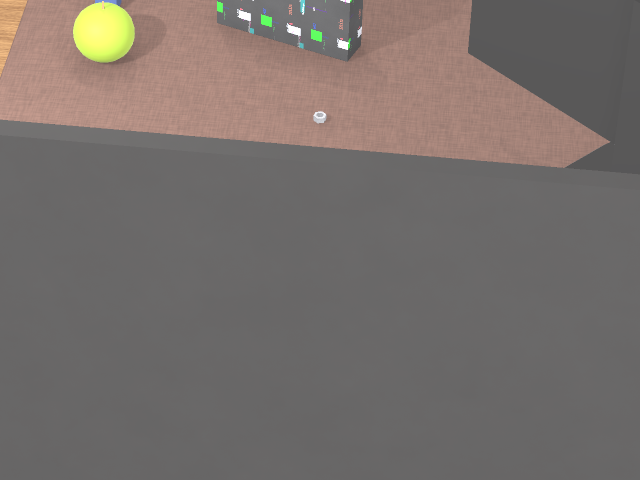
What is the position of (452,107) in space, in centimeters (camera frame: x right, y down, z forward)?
(15.0, -15.0, 267.4)

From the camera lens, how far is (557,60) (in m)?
2.517

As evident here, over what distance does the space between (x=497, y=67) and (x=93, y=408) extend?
0.768 m

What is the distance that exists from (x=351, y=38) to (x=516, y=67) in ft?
0.779

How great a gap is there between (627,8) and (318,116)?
1.354ft

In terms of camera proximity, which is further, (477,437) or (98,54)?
(98,54)

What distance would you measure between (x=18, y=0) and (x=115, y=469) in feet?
7.843

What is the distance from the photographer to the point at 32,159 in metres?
1.860

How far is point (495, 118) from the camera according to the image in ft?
8.726

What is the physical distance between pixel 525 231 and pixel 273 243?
20.2 cm

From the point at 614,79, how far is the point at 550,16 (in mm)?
100

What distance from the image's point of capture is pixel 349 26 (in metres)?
2.705

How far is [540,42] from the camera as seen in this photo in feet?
8.285

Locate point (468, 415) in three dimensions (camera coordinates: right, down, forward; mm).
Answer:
(125, 148, 1987)

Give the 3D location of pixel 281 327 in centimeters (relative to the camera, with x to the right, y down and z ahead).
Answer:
(-3.2, 7.2, 194.6)

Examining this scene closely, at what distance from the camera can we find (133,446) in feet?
6.728

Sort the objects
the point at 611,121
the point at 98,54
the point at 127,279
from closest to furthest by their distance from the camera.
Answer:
the point at 127,279 < the point at 611,121 < the point at 98,54

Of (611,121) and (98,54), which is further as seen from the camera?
(98,54)

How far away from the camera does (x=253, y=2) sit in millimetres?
2746

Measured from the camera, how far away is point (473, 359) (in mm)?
1947

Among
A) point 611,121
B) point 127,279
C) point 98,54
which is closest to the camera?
point 127,279

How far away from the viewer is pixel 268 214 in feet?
6.140
